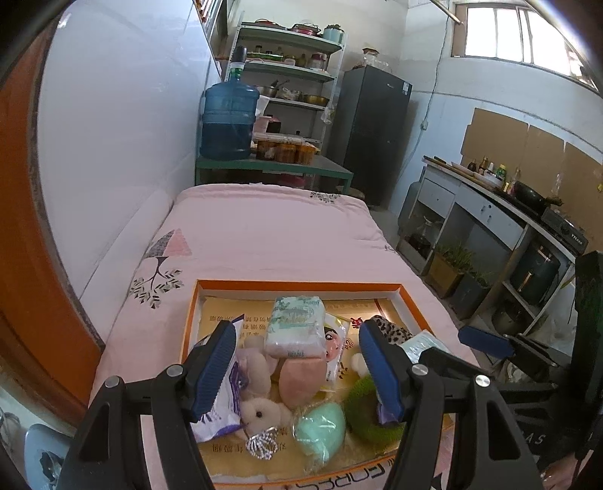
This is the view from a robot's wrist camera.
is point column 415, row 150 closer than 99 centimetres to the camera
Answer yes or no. No
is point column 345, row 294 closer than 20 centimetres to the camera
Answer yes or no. No
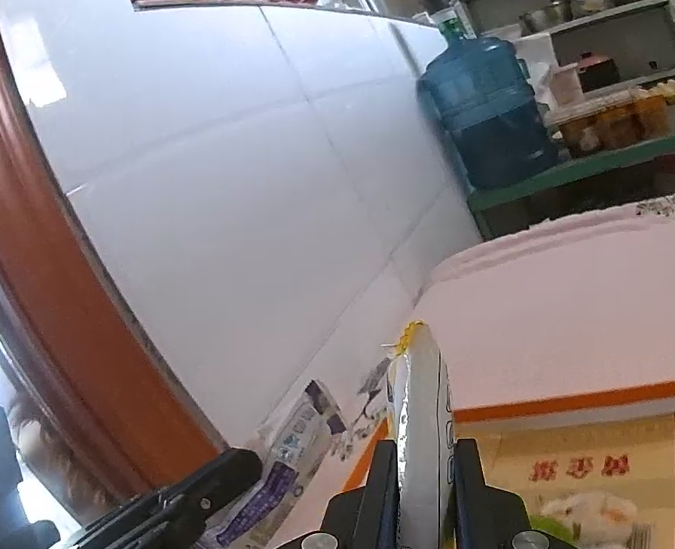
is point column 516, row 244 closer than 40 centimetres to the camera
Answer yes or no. No
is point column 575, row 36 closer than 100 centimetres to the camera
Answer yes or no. No
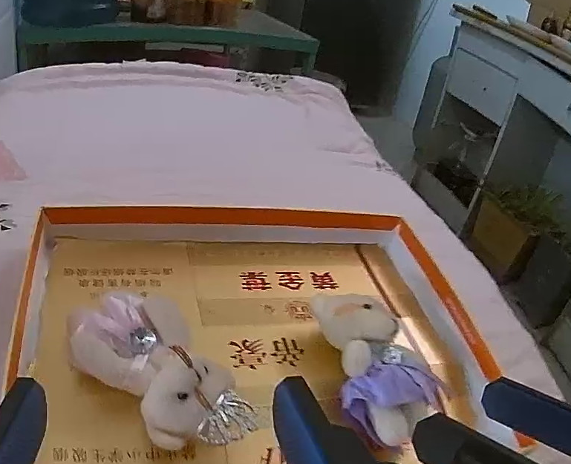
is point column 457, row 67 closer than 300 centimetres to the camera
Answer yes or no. Yes
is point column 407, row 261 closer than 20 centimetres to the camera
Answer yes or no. No
